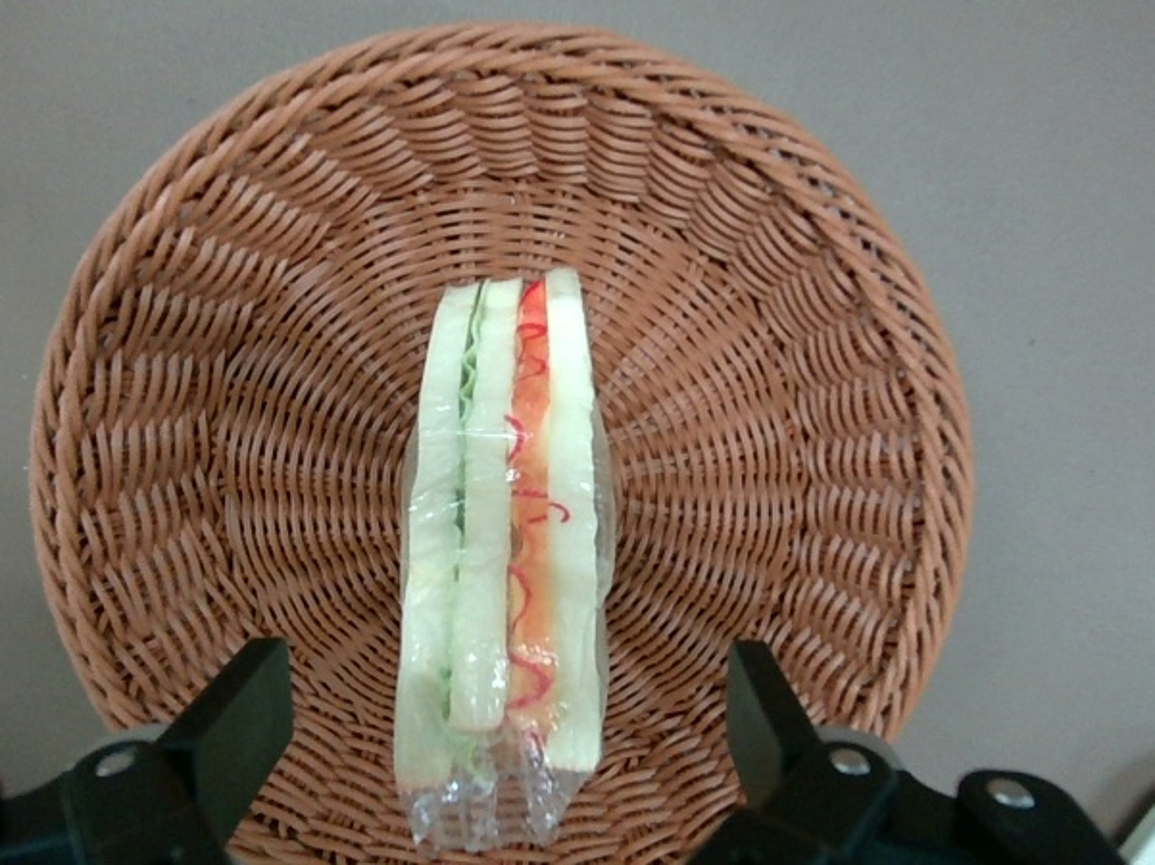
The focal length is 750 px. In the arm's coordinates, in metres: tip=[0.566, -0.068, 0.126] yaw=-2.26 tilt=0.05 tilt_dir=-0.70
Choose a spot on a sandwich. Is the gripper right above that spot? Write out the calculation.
Sandwich: pixel (502, 558)
Where the gripper would land: (516, 641)
Offset right in the picture: about -0.004 m
Offset up in the picture: about 0.015 m
Picture right, in the arm's axes = (cos(yaw), sin(yaw)) = (cos(-2.26), sin(-2.26)) = (-0.636, -0.772)
Picture up, in the arm's axes = (-sin(yaw), cos(yaw)) = (0.772, -0.636)
Move = offset right * picture right + offset up * picture up = -0.004 * (-0.636, -0.772) + 0.015 * (0.772, -0.636) = (0.014, -0.006) m
New position = tip + move = (0.566, -0.068) + (0.014, -0.006) = (0.580, -0.074) m
Distance to move = sqrt(0.014^2 + (-0.006)^2) = 0.015 m
Lined up (within 0.02 m)? 0.015 < 0.02, so yes
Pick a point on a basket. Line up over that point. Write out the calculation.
Basket: pixel (777, 368)
Where the gripper would land: (516, 641)
Offset right in the picture: about 0.088 m
Offset up in the picture: about 0.055 m
Picture right, in the arm's axes = (cos(yaw), sin(yaw)) = (cos(-2.26), sin(-2.26)) = (-0.636, -0.772)
Picture up, in the arm's axes = (-sin(yaw), cos(yaw)) = (0.772, -0.636)
Move = offset right * picture right + offset up * picture up = 0.088 * (-0.636, -0.772) + 0.055 * (0.772, -0.636) = (-0.014, -0.103) m
New position = tip + move = (0.566, -0.068) + (-0.014, -0.103) = (0.552, -0.171) m
Distance to move = sqrt((-0.014)^2 + (-0.103)^2) = 0.104 m
Already lined up (within 0.02 m)? 0.104 >= 0.02, so no
